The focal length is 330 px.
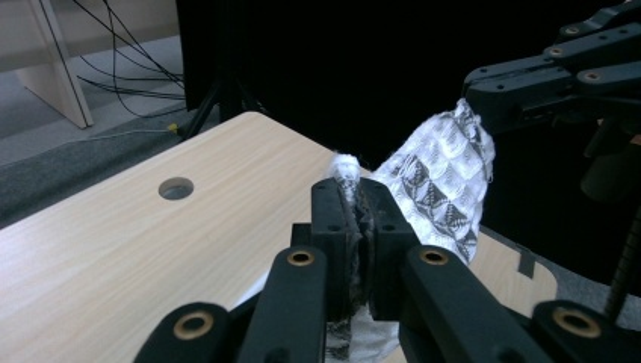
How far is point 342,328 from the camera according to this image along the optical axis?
92 millimetres

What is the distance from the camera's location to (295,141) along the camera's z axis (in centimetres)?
61.2

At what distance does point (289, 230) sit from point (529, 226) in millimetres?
840

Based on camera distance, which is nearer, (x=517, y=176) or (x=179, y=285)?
(x=179, y=285)

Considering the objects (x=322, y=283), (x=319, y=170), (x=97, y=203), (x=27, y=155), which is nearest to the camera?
(x=322, y=283)

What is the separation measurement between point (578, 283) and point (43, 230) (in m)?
1.498

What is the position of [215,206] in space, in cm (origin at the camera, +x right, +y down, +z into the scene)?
(-15.0, 3.5, 46.7)

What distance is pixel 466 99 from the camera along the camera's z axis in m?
0.143

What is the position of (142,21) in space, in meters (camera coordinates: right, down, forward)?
(-0.804, -0.722, 1.470)

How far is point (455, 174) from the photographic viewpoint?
143 millimetres

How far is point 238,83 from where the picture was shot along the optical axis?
1430mm

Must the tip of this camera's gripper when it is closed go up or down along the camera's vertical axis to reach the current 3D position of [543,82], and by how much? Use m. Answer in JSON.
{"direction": "up", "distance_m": 0.049}

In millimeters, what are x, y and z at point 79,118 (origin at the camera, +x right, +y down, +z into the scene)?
(-1088, -284, 1466)

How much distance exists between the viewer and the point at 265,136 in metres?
0.606

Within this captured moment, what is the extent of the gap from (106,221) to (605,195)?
0.512 meters

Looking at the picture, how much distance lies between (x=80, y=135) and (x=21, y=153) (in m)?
0.215

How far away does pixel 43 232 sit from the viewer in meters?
0.395

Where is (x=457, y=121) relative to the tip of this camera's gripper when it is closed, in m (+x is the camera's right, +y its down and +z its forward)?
(0.050, -0.034, 0.030)

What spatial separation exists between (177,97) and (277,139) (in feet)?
4.712

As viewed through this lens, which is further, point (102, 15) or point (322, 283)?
point (102, 15)

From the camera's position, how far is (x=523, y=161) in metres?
0.883

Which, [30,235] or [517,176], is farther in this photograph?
[517,176]

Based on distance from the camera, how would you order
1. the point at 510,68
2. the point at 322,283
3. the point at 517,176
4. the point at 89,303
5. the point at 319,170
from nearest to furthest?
the point at 322,283, the point at 510,68, the point at 89,303, the point at 319,170, the point at 517,176

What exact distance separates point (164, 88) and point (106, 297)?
175.7 centimetres

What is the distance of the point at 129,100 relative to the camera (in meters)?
1.712

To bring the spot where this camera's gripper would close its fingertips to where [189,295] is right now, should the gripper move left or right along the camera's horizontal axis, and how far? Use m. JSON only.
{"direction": "left", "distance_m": 0.156}

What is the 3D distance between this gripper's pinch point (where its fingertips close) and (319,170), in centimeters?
44.8
